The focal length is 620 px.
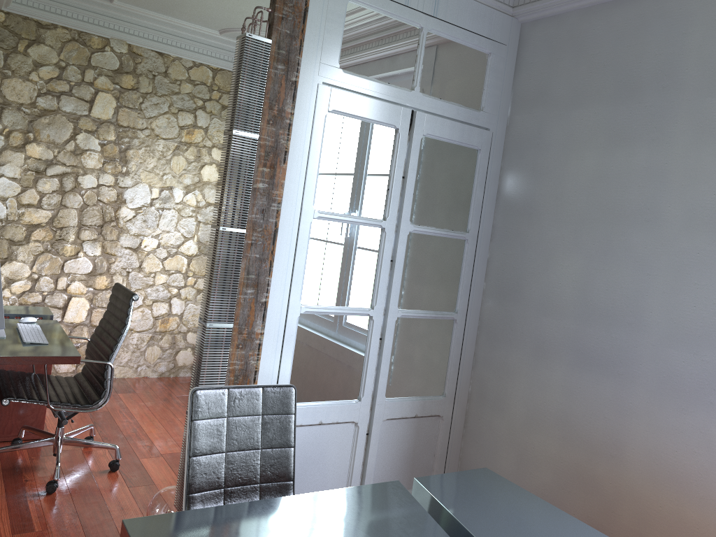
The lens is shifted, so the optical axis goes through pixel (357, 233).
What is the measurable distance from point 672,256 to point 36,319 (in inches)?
137

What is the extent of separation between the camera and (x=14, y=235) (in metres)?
4.74

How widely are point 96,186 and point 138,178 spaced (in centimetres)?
34

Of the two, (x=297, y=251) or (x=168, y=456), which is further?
(x=168, y=456)

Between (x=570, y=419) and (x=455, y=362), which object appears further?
(x=455, y=362)

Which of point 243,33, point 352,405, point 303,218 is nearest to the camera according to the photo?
point 243,33

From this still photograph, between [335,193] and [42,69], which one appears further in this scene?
[42,69]

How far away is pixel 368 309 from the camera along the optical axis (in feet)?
9.81

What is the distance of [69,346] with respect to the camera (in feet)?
10.7

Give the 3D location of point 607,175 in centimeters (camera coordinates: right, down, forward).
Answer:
(114, -27, 282)

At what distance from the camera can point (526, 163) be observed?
323 centimetres

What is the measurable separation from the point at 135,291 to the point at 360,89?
330 cm

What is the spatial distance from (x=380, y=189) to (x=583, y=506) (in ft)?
5.56

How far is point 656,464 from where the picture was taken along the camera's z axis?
250 cm

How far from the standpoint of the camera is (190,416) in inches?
86.2

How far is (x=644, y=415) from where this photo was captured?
8.40 feet

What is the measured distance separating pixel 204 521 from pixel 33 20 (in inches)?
169

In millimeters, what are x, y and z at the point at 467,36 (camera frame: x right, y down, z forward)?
(559, -1010, 3161)

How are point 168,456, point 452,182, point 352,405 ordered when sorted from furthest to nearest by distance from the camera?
1. point 168,456
2. point 452,182
3. point 352,405

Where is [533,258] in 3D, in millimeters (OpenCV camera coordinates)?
(888, 124, 3126)

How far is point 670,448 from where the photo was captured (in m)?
2.46

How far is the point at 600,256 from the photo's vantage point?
281 centimetres

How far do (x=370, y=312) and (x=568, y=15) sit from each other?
1785mm
